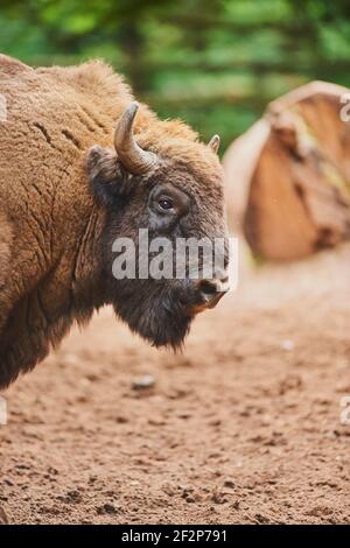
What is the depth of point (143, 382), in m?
14.68
